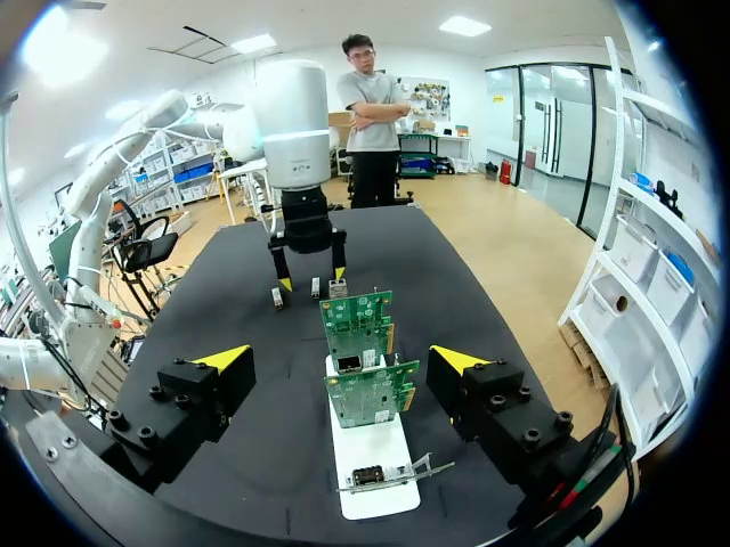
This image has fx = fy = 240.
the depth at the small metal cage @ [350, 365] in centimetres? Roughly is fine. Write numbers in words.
twenty-six centimetres
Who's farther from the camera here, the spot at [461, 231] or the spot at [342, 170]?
the spot at [342, 170]
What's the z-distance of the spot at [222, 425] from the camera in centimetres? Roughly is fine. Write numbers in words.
six centimetres
